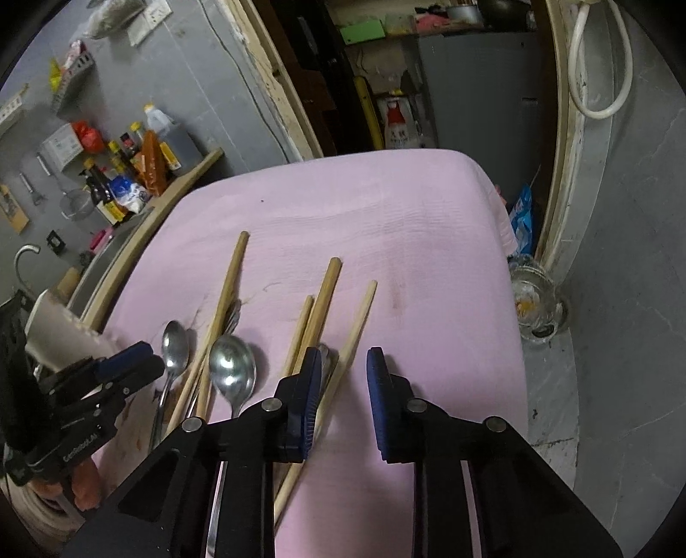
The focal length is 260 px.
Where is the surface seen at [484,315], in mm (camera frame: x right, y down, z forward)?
(79, 16, 130)

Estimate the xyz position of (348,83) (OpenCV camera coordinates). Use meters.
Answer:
(0.039, -1.021, 1.033)

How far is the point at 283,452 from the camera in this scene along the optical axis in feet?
0.208

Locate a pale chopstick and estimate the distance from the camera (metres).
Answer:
(360,322), 0.154 metres

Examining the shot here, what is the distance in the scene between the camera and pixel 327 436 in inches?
4.73

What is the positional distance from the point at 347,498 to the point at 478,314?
11.8cm

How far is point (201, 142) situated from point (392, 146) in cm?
114.1

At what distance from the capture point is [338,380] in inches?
5.34

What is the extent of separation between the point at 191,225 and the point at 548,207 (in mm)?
908

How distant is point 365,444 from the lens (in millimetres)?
112

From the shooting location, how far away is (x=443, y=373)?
0.119m

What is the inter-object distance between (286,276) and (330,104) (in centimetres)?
132.6

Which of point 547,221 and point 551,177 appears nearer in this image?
point 551,177

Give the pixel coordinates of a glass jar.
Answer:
(532, 301)

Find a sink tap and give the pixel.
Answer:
(17,265)

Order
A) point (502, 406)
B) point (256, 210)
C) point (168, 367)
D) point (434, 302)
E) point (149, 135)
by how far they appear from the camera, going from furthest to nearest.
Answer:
point (149, 135) > point (256, 210) > point (168, 367) > point (434, 302) > point (502, 406)

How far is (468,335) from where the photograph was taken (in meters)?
0.126

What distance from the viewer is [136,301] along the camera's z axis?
0.273 metres

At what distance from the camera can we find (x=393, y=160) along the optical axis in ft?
0.843

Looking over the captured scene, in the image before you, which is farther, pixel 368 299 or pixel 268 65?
pixel 268 65
